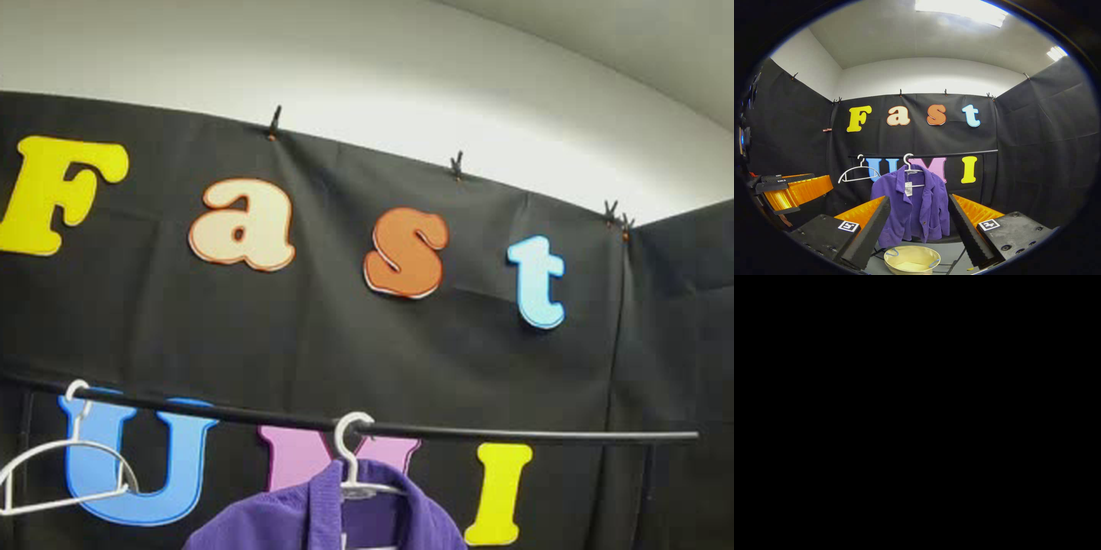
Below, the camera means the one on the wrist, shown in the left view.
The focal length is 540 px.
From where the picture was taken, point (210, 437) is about 100cm away.
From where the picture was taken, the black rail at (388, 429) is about 58cm away.
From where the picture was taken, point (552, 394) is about 126cm away.
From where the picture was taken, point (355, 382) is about 113cm away.
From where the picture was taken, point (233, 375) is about 105cm away.
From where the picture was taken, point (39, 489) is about 84cm away.
